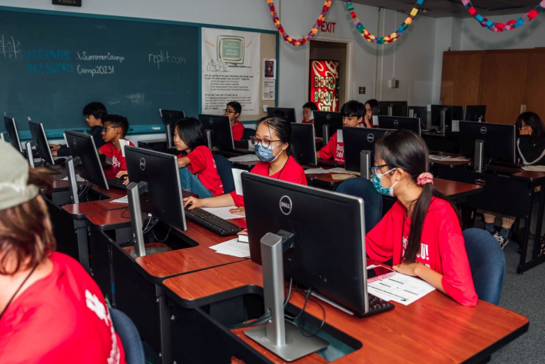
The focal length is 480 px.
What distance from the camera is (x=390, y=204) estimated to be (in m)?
3.27

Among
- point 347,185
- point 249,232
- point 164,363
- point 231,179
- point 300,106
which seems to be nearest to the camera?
point 249,232

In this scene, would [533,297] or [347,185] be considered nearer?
[347,185]

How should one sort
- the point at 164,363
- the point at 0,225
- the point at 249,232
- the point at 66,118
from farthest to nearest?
the point at 66,118
the point at 164,363
the point at 249,232
the point at 0,225

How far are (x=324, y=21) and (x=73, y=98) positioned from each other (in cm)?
368

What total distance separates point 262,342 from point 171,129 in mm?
4356

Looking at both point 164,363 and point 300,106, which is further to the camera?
point 300,106

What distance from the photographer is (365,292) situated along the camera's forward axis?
1.17 meters

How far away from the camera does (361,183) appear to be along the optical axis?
7.67ft

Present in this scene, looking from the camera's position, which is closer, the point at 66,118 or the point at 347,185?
the point at 347,185

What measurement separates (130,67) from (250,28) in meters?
1.70

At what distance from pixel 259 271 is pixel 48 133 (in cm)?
414

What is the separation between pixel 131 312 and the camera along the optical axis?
2.04m

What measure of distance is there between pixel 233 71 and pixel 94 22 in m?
1.81

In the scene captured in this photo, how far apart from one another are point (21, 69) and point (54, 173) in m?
4.52

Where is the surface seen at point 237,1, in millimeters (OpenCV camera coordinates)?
(-453, -2314, 6098)

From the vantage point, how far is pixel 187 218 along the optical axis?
2.38 m

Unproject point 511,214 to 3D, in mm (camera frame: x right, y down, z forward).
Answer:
(1923, 260, 3799)

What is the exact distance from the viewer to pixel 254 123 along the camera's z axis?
6.60 m

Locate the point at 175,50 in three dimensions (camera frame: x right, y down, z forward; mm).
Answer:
(-1166, -1583, 5741)

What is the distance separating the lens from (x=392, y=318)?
132 cm

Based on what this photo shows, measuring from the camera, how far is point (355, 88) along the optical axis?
7.62 metres

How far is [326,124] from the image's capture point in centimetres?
544
